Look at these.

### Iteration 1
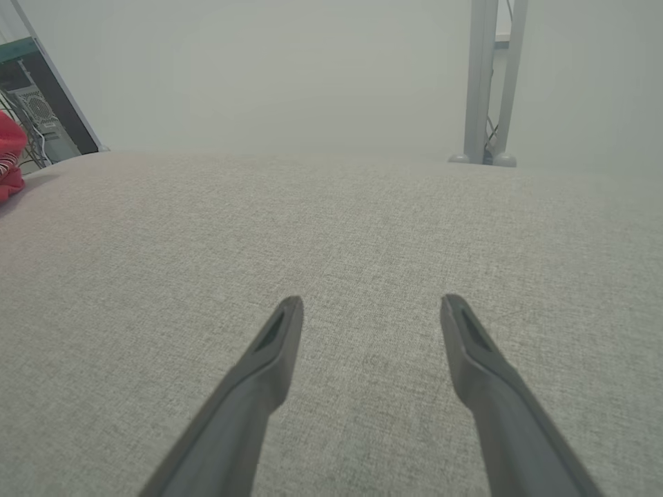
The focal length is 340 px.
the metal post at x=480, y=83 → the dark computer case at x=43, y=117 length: 144.5 centimetres.
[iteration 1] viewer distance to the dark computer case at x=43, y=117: 125.0 centimetres.

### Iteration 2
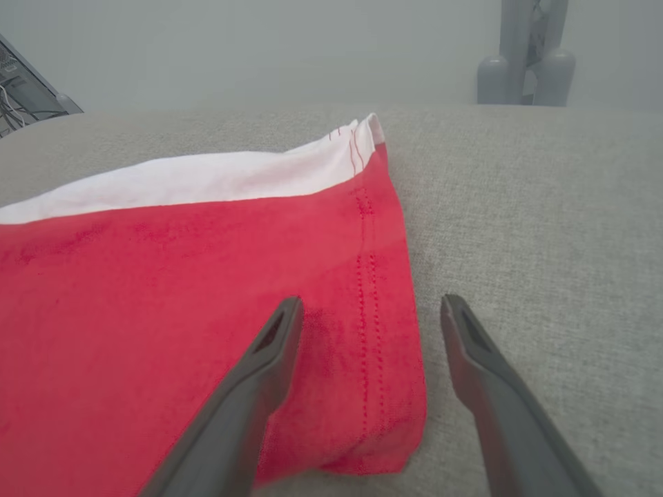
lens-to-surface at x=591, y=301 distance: 13.5 centimetres.
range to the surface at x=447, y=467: 11.3 centimetres.
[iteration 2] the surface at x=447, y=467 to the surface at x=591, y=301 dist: 9.1 centimetres.
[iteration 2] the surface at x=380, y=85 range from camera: 50.4 centimetres.
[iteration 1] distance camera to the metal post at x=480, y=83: 51.6 centimetres.
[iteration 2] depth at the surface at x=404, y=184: 20.0 centimetres.
